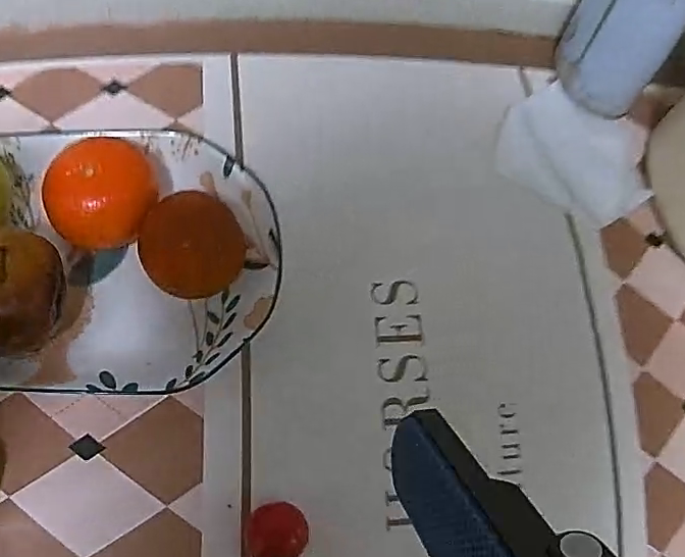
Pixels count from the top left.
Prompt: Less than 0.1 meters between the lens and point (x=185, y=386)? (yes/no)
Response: No

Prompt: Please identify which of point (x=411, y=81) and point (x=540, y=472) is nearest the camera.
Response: Point (x=540, y=472)

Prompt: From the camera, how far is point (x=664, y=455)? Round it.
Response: 0.36 meters

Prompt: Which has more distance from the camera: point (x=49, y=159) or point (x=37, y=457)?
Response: Point (x=49, y=159)

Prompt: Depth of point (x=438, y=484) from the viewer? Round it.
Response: 0.10 meters

